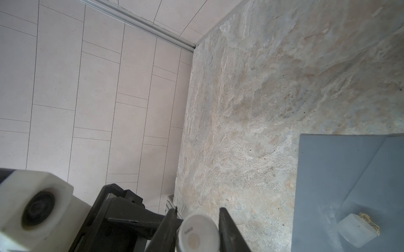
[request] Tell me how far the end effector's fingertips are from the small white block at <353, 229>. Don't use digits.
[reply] eight inches
